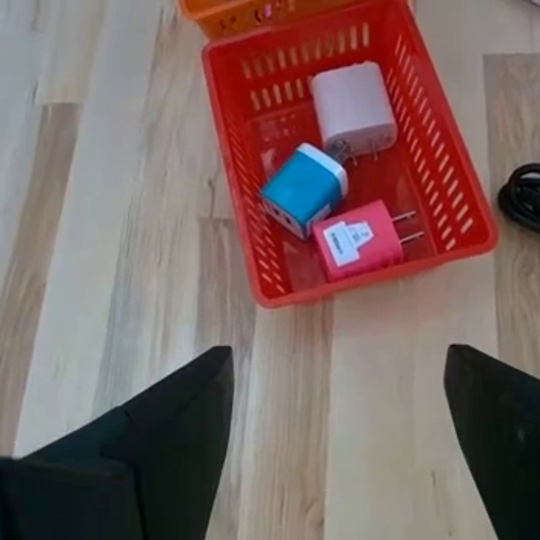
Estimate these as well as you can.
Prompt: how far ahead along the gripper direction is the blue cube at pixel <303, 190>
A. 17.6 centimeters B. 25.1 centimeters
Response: A

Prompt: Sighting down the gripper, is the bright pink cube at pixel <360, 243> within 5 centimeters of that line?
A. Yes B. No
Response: A

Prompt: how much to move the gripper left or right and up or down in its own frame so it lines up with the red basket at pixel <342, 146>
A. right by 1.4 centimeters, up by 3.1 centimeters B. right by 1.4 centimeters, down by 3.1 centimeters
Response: A

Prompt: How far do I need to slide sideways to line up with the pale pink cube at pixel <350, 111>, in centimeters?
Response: Right by 1.8 centimeters.

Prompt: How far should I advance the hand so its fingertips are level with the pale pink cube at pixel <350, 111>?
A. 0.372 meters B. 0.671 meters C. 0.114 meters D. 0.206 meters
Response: D

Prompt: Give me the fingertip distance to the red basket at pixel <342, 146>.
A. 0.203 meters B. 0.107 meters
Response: A

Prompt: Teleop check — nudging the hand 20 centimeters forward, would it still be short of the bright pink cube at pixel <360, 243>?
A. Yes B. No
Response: B

